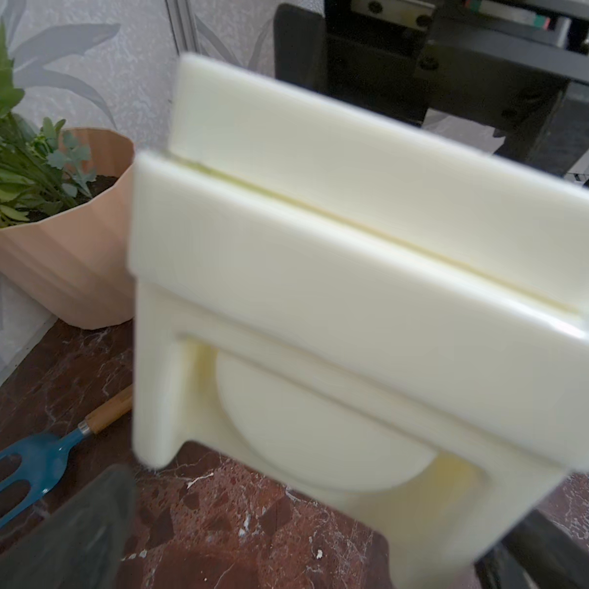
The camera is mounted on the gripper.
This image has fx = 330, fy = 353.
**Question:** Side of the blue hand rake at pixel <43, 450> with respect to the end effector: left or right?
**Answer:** Left.

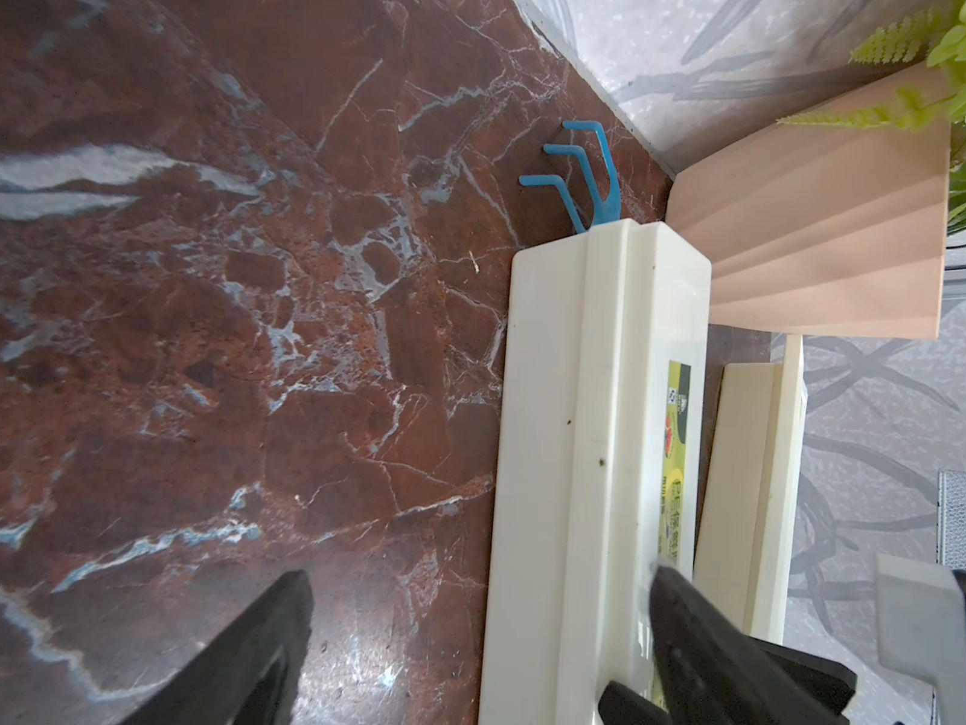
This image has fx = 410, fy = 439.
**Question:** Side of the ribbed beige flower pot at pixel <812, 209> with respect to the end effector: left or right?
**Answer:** Right.

